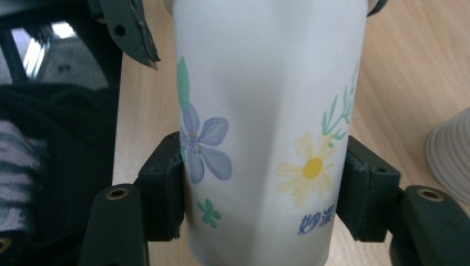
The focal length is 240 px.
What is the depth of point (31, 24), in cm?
34.0
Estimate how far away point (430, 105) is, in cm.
20.7
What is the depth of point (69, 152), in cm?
23.6
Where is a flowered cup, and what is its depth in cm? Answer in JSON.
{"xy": [268, 52], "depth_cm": 5.2}
